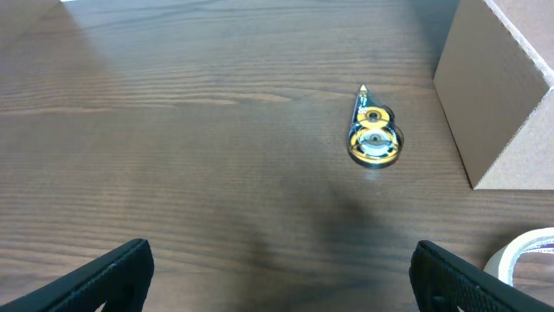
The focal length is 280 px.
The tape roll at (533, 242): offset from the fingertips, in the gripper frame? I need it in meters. 0.155 meters right / 0.049 meters down / 0.058 meters forward
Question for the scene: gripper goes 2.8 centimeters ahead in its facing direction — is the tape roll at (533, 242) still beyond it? Yes
